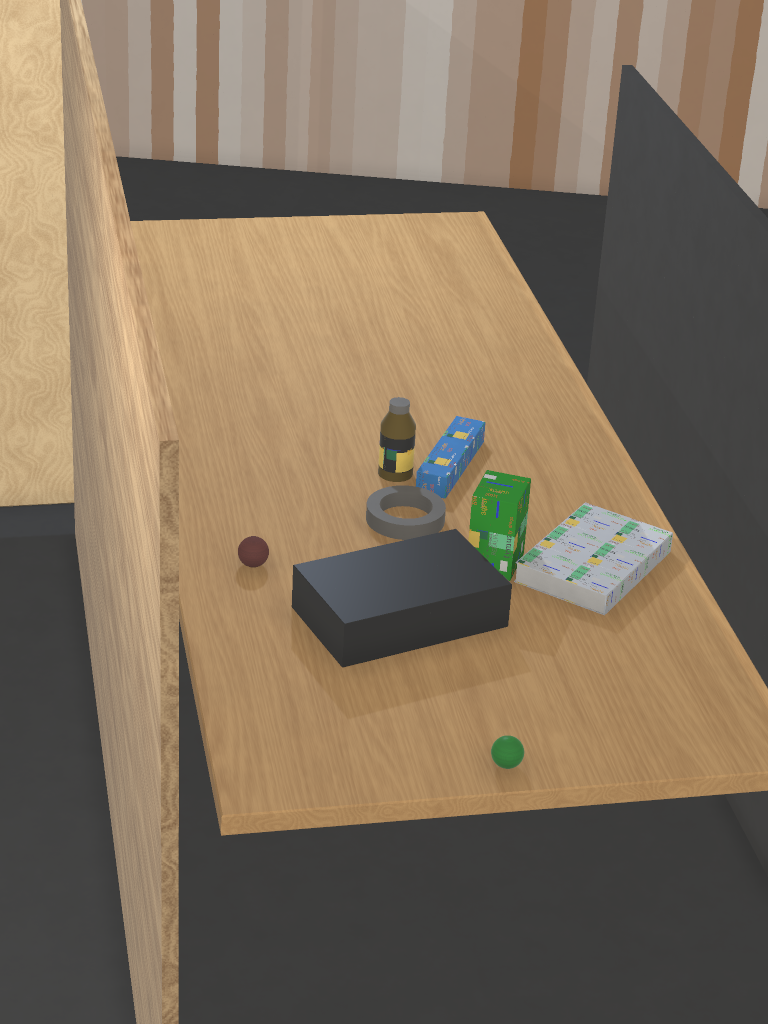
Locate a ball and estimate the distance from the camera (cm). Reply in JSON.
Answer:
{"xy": [507, 752], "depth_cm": 248.5}

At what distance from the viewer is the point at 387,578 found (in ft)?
8.981

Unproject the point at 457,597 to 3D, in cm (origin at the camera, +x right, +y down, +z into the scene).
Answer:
(9.5, 11.0, 270.8)

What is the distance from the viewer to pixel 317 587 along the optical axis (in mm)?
2710

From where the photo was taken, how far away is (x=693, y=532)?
367.8cm

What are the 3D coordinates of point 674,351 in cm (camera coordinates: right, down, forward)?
(51.6, -28.5, 372.6)

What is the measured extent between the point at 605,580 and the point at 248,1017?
85.4 centimetres

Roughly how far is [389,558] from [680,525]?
1.096 m

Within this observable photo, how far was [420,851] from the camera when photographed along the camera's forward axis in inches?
134.70

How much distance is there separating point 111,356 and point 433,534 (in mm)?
494

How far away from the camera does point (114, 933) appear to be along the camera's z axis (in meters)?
3.217

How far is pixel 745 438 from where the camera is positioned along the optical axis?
340.4 cm

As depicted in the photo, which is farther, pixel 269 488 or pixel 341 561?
pixel 269 488

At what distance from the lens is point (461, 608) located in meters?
2.720

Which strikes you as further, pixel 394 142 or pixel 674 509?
pixel 394 142

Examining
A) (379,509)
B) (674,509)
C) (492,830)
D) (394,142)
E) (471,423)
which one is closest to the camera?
(379,509)

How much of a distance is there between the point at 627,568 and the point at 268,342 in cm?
88.7

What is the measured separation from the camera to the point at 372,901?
3.310m
